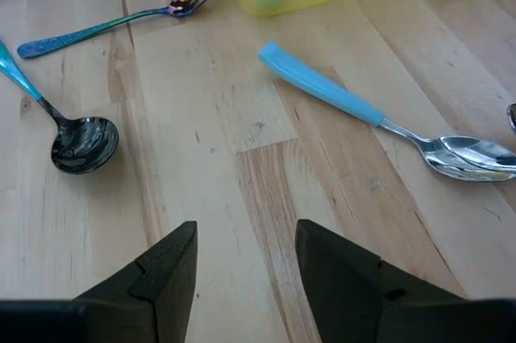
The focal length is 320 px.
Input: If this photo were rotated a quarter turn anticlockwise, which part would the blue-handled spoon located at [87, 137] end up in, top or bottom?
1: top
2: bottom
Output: 2: bottom
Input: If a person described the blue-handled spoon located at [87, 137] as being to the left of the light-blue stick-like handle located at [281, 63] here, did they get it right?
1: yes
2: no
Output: 1: yes
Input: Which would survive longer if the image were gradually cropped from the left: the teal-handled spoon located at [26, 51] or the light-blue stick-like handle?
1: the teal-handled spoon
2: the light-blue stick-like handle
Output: 2: the light-blue stick-like handle
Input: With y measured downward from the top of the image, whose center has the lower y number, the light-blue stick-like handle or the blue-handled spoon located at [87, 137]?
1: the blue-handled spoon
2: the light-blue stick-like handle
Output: 2: the light-blue stick-like handle
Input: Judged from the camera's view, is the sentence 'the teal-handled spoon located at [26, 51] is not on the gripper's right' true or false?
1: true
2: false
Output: 1: true
